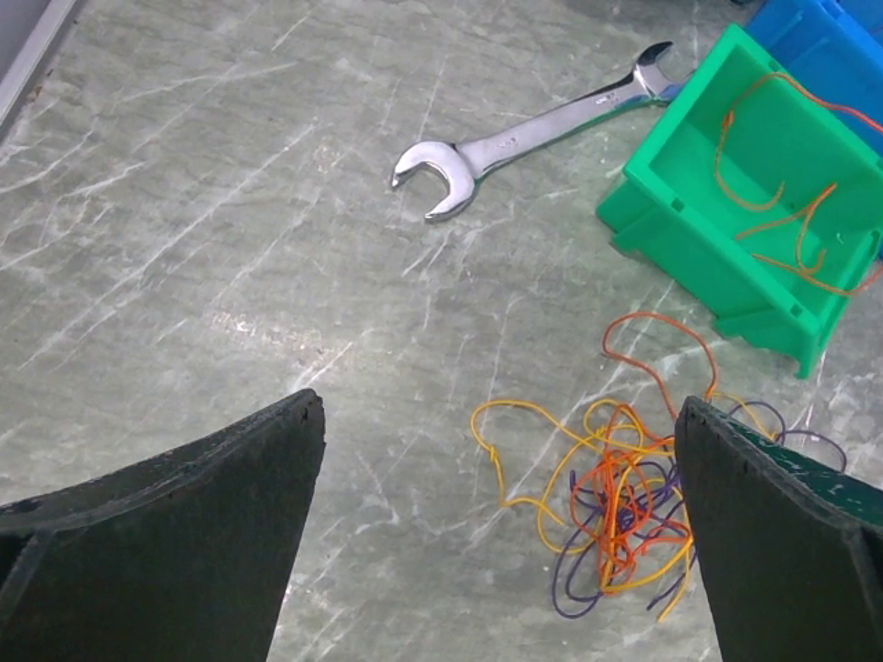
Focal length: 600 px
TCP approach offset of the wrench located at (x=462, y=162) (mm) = 228
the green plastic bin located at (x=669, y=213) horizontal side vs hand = right
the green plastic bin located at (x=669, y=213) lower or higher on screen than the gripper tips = higher
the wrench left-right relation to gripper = left
